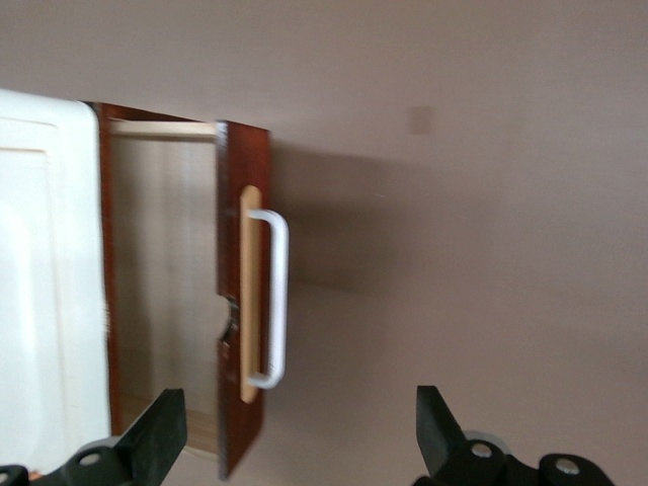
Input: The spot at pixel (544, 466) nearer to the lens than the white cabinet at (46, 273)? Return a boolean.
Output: true
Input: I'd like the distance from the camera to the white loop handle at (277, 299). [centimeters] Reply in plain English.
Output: I'd say 36.4 cm.
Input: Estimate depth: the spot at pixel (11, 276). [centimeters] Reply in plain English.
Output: Around 27.4 cm.
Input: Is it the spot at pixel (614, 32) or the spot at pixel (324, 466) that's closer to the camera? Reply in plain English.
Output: Looks like the spot at pixel (614, 32).
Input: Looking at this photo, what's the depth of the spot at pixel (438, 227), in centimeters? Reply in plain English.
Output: Somewhere near 43.5 cm.
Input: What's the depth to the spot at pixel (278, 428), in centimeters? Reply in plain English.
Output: Maybe 56.6 cm.
